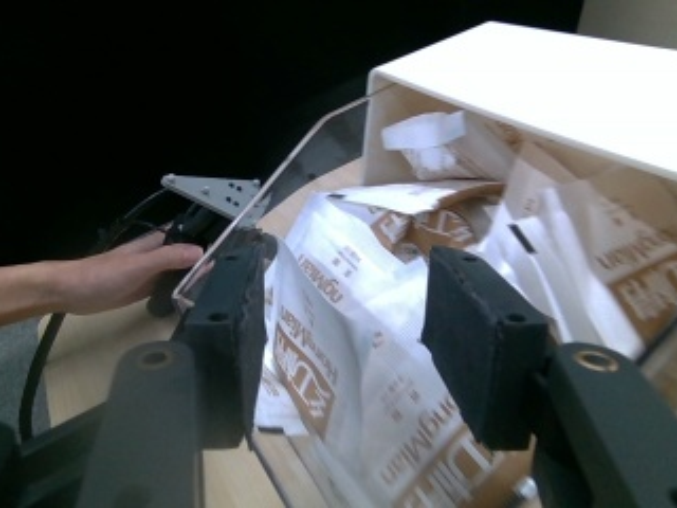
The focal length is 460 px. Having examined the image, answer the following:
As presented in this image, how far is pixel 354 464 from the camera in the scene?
0.439 ft

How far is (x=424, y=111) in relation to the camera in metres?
0.19

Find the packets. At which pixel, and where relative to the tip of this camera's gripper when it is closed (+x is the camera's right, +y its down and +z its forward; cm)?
(335, 255), offset (-0.2, -0.6, 6.0)

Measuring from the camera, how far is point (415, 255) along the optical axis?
164mm

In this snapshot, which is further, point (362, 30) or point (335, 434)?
point (362, 30)

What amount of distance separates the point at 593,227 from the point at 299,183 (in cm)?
10.8

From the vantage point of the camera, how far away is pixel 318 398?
147 mm

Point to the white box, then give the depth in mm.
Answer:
(589, 96), 140 mm

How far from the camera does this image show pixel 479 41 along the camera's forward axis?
187mm

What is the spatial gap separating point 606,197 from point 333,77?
0.66m

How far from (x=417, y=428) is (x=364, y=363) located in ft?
0.09

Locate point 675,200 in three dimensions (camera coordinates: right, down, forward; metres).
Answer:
(0.107, -0.017, 0.153)

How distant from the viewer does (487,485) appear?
0.11 meters

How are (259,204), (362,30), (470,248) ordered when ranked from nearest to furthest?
(470,248), (259,204), (362,30)

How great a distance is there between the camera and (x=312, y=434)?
14.4 cm

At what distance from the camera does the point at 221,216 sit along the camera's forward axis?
373 mm

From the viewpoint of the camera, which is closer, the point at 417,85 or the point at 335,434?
the point at 335,434

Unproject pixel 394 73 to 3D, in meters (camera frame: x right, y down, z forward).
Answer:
(0.021, -0.069, 0.177)

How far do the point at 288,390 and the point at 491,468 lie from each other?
0.07 m
